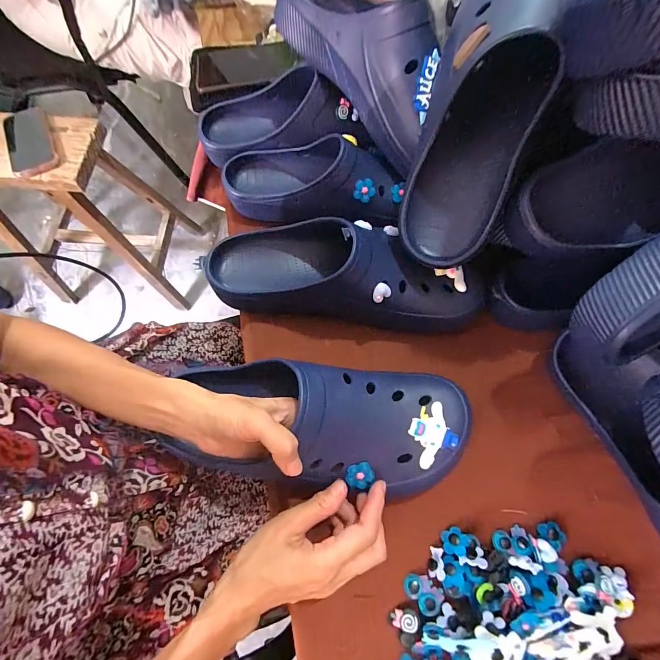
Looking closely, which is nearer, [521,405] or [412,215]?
[412,215]

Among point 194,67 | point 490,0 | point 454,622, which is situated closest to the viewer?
point 490,0

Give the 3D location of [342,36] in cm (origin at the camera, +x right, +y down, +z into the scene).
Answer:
(1.3, -30.8, 36.5)

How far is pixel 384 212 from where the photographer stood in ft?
1.331

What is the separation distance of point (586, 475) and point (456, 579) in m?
0.178

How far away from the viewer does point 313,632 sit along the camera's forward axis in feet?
1.060

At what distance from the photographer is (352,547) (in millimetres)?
265

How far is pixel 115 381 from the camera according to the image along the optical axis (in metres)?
0.310

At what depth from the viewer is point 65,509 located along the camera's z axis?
0.857 feet

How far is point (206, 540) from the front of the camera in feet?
1.295

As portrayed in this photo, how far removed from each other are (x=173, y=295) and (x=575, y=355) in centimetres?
101.7

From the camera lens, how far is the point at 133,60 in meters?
0.869

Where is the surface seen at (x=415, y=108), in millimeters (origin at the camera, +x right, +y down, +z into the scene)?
(85, -220, 344)

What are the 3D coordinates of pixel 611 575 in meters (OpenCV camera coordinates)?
(0.267, 0.233, 0.329)

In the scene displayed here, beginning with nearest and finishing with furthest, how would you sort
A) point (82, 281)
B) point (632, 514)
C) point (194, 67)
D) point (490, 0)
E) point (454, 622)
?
point (490, 0) < point (454, 622) < point (632, 514) < point (194, 67) < point (82, 281)

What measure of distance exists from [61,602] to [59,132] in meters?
0.870

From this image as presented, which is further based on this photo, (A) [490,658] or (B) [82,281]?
(B) [82,281]

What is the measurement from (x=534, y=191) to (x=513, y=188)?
18mm

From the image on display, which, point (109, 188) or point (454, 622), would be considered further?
point (109, 188)

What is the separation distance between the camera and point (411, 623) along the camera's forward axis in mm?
314

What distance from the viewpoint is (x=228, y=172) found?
455mm

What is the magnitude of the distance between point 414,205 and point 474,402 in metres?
0.225

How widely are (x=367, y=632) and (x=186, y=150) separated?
1737 mm
